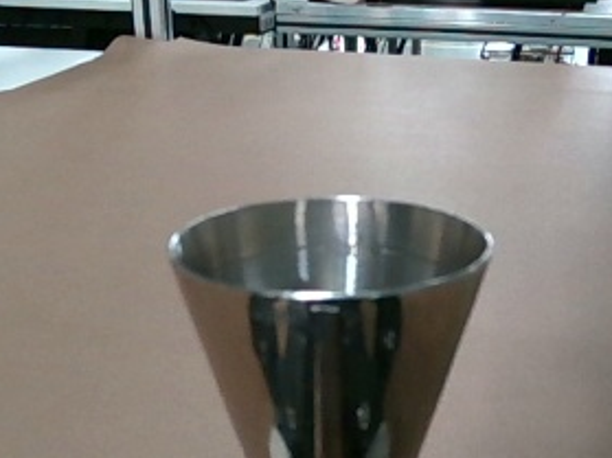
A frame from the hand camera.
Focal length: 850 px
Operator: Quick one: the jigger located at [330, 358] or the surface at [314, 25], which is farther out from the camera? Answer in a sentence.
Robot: Given the surface at [314, 25] and the jigger located at [330, 358], the farther one from the lens is the surface at [314, 25].
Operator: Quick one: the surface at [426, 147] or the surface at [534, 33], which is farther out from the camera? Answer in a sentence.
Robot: Given the surface at [534, 33] and the surface at [426, 147], the farther one from the lens is the surface at [534, 33].
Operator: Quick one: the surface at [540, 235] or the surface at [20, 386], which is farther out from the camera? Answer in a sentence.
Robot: Given the surface at [20, 386] and the surface at [540, 235], the farther one from the lens is the surface at [540, 235].
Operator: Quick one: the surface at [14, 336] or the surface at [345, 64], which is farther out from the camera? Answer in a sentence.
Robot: Given the surface at [345, 64] and the surface at [14, 336], the farther one from the lens is the surface at [345, 64].
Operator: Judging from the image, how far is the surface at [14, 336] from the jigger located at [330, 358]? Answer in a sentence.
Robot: Measured in 3D, the distance from the surface at [14, 336] to the jigger located at [330, 358] is 327 mm.
